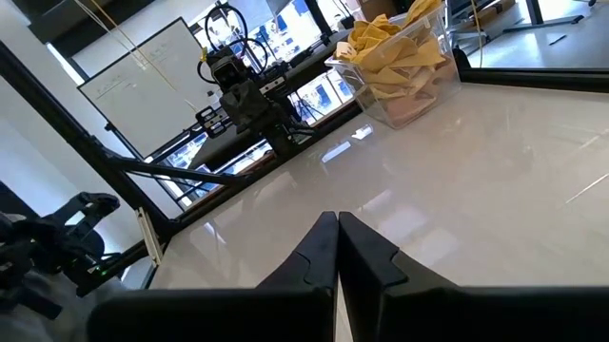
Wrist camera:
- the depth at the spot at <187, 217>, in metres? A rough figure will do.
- 0.78 metres
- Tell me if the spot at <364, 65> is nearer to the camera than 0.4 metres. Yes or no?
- no
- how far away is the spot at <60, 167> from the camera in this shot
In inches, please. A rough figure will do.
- 125 inches
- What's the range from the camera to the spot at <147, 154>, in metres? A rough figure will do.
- 3.25 metres
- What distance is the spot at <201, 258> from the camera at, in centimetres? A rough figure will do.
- 58 centimetres
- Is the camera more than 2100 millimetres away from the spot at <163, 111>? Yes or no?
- yes
